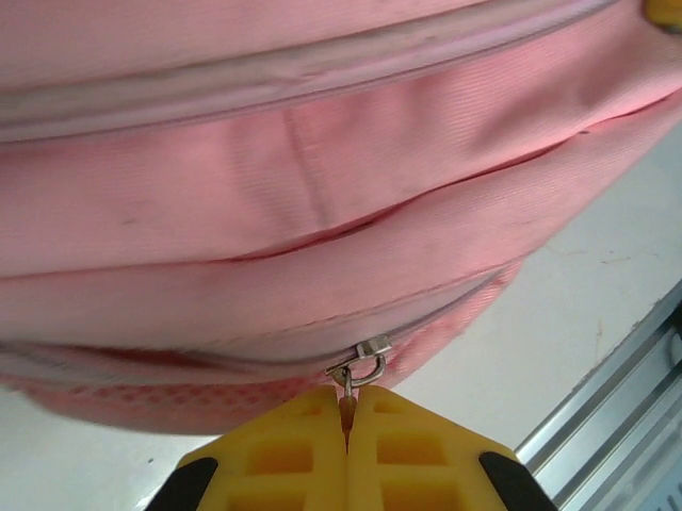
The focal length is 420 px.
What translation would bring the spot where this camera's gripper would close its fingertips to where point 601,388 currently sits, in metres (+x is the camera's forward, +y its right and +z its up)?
(0.141, 0.145, -0.040)

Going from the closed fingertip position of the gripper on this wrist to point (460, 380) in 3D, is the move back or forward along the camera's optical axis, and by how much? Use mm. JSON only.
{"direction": "forward", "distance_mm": 110}

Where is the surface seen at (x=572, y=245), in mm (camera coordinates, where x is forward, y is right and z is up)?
(223, 124, 5)

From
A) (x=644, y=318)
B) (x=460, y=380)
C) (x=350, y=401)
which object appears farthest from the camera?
(x=644, y=318)

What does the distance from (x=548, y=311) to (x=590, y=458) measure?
92 mm

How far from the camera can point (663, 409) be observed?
0.252 m

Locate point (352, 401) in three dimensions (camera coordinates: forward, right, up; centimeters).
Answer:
(8.4, 0.2, -3.0)

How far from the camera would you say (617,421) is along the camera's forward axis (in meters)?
0.240

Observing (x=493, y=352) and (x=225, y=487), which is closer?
(x=225, y=487)

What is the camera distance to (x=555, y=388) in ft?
0.733

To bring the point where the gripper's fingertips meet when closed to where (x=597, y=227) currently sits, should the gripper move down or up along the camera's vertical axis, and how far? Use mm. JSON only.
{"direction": "up", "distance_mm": 50}

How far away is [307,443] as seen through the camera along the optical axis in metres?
0.071

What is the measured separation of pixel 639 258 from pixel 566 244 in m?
0.057

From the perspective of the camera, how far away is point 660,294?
24.7 cm

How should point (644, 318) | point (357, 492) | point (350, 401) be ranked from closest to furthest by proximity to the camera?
point (357, 492), point (350, 401), point (644, 318)

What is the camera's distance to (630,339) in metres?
0.240

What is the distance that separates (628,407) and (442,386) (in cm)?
12.9

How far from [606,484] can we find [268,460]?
0.254 m

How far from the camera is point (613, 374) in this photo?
23.7 centimetres

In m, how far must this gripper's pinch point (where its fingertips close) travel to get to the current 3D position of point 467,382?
0.129

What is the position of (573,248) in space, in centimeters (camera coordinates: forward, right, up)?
(22.3, 12.4, 0.3)

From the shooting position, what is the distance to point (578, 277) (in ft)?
0.738

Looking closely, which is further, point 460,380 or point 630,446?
point 630,446

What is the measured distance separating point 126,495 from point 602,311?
0.246 m

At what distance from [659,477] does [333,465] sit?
0.291m

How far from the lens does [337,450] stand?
0.066 m

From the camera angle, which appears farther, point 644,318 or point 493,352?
point 644,318
